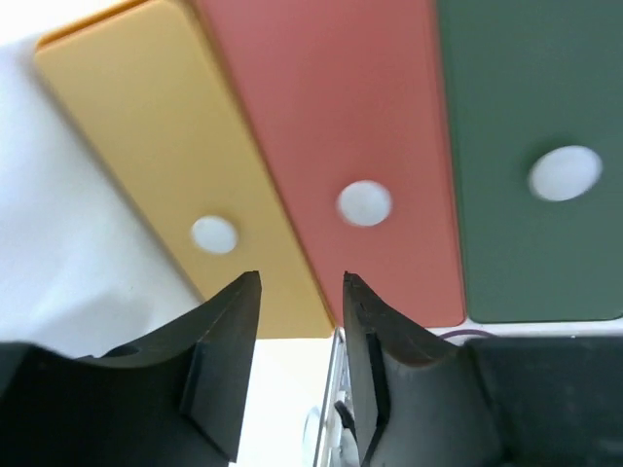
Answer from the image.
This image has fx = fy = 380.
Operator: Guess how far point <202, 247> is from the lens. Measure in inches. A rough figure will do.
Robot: 7 in
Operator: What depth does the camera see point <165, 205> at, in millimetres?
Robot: 178 mm
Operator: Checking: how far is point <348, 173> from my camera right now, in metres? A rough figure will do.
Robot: 0.16 m
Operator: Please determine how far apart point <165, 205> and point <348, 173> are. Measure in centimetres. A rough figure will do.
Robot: 9 cm
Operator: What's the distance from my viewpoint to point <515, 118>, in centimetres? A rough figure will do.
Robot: 13 cm
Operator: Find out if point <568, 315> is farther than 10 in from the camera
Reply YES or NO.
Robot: NO
